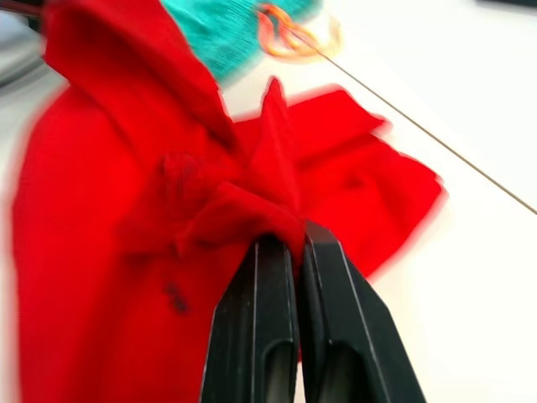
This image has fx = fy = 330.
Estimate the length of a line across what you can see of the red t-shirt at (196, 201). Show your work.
Physical size ≈ 24.1 cm
Edge pixels: (13, 201), (434, 201)
Size in pixels = 434 − 13 = 421 px
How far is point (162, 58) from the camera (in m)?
0.17
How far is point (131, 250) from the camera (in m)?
0.16
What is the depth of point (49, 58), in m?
0.18
